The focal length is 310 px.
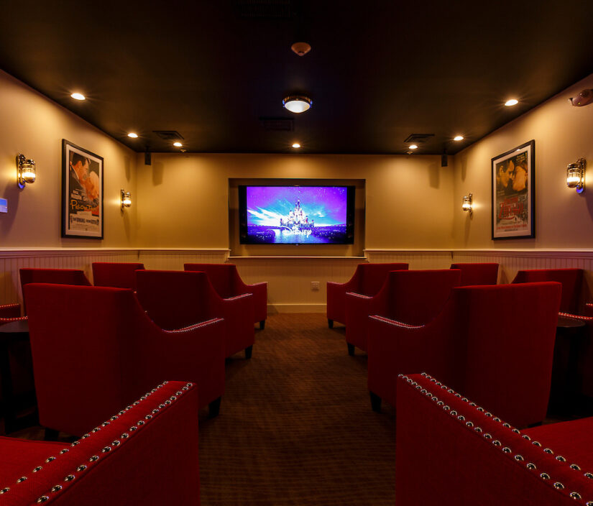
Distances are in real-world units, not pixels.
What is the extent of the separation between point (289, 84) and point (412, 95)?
1.44 metres

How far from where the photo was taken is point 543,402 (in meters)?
1.58

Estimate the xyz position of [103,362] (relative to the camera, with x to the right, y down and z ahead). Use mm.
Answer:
(-846, 480, 1376)

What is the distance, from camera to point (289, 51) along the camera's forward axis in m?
2.85

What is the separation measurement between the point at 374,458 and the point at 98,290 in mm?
1574

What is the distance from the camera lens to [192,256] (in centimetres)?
574

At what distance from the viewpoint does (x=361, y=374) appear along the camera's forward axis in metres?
2.73

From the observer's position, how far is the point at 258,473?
1.53m

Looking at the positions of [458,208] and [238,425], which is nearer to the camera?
[238,425]

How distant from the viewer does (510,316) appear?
139 centimetres

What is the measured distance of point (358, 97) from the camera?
3.69m

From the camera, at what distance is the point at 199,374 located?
1825 millimetres

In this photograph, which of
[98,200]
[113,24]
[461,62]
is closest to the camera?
[113,24]

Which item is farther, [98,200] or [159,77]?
[98,200]

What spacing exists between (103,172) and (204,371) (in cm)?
414

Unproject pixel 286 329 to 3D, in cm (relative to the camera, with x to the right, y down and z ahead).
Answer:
(-14, 106, 434)

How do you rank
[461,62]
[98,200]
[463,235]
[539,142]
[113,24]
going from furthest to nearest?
[463,235]
[98,200]
[539,142]
[461,62]
[113,24]

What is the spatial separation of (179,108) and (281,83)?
144 centimetres

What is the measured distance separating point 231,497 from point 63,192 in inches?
158

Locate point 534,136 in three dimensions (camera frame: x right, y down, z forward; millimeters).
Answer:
(2955, -1451, 3906)

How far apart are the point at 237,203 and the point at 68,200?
271 centimetres

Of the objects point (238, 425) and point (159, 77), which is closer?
point (238, 425)

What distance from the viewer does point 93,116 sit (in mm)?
4164
